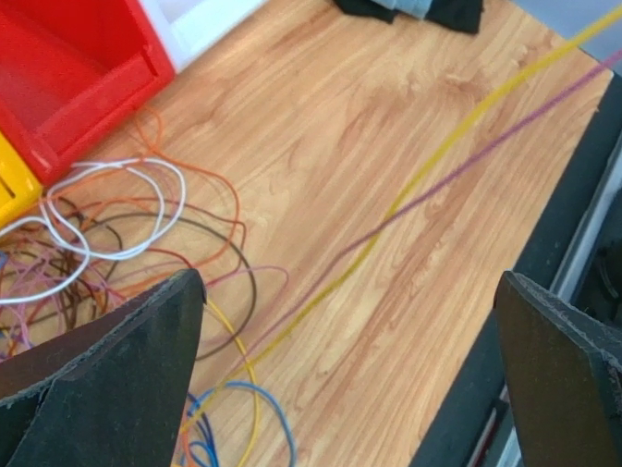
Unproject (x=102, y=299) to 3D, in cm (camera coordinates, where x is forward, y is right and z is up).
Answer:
(35.9, -12.1, -3.8)

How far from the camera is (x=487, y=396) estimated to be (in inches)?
15.72

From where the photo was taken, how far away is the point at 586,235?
47.8 cm

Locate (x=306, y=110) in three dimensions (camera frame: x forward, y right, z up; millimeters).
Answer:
(471, -3, 97)

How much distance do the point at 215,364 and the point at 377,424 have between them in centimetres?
10.4

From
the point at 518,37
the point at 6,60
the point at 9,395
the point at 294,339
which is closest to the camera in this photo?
the point at 9,395

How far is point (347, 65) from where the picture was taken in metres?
0.506

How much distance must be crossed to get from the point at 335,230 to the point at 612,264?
0.685 ft

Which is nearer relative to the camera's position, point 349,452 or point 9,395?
point 9,395

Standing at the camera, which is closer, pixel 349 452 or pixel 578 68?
pixel 349 452

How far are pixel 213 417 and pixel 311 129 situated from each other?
0.737 ft

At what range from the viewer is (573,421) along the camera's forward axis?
96 millimetres

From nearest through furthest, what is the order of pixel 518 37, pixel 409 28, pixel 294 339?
pixel 294 339
pixel 409 28
pixel 518 37

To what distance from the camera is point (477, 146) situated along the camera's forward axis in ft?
1.636

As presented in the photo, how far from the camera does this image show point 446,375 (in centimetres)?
39.3

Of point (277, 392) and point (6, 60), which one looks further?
point (6, 60)

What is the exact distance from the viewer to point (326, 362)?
0.378m

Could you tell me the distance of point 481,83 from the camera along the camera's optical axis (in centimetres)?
53.8

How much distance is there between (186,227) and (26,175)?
0.099 meters

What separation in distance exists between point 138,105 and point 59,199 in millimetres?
76

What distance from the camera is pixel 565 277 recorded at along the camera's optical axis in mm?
454

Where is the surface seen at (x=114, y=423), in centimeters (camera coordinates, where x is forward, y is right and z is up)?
(9.8, -3.1, -3.0)

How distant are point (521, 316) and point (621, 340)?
2.9 cm
